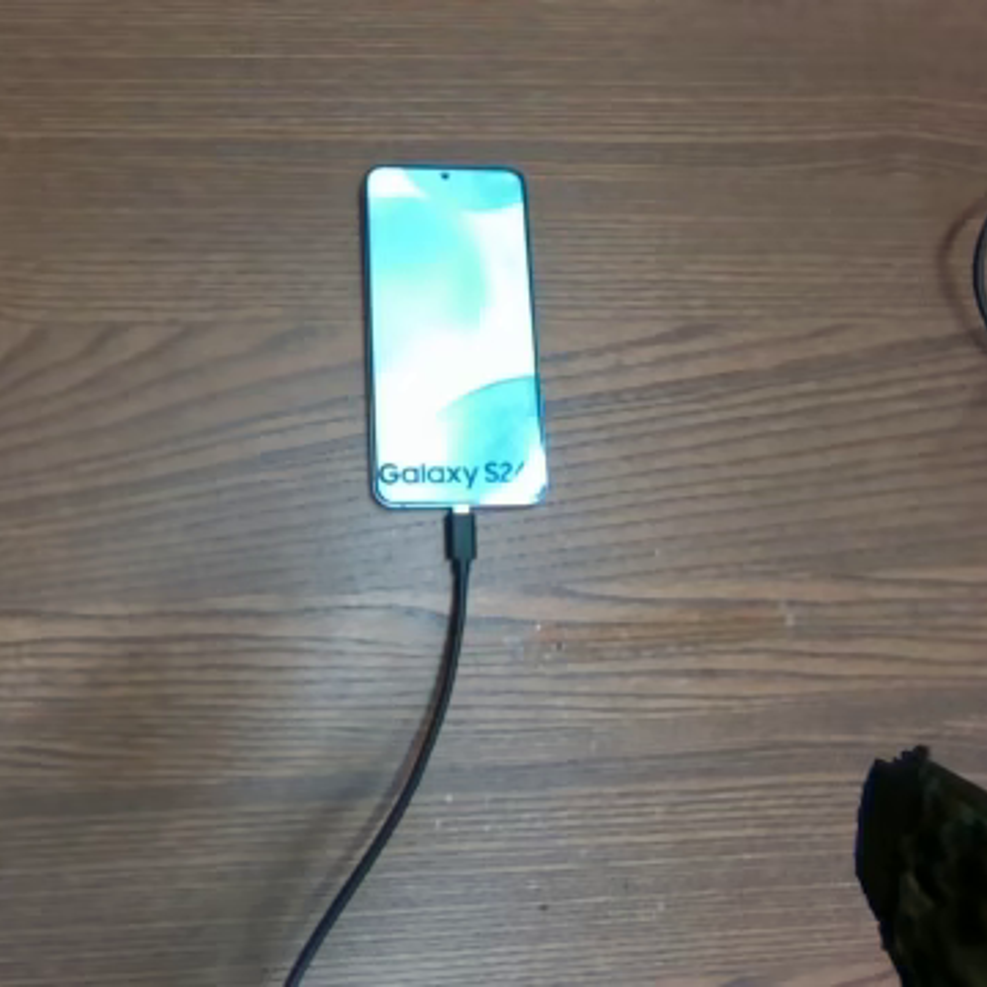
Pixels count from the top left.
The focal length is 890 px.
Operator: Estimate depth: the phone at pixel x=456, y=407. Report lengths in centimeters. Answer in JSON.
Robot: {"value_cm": 38.8}
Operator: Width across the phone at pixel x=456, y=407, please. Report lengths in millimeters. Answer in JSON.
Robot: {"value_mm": 75}
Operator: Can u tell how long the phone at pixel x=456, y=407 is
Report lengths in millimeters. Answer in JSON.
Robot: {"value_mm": 157}
